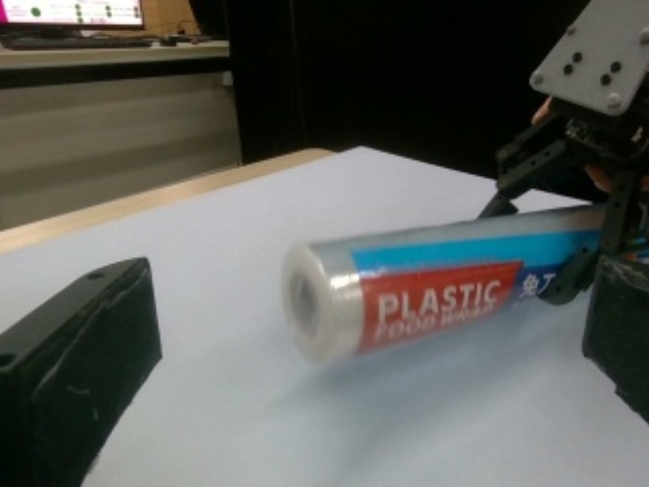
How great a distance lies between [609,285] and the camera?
3.19 inches

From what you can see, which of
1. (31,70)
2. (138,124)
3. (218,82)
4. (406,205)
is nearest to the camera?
(406,205)

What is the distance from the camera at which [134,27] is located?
175.2 cm

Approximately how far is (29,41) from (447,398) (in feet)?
5.69

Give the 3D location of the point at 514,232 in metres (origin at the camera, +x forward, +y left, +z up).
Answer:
(0.246, -0.106, 0.006)

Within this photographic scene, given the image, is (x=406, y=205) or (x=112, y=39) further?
(x=112, y=39)

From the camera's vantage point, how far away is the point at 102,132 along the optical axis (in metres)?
1.52

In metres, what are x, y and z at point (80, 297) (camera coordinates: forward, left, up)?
(0.067, 0.037, -0.008)

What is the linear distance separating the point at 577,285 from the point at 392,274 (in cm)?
12.5

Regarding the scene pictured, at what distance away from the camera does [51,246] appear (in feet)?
1.28

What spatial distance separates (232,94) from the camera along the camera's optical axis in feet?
6.08

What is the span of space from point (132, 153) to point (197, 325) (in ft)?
4.95

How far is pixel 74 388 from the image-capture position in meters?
0.06

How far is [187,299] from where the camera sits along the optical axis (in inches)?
12.85

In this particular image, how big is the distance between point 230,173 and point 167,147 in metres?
1.21

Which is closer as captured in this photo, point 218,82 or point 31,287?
point 31,287

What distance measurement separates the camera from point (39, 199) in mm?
1442

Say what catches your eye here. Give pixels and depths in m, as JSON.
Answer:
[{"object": "roll", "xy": [435, 295], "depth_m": 0.214}]
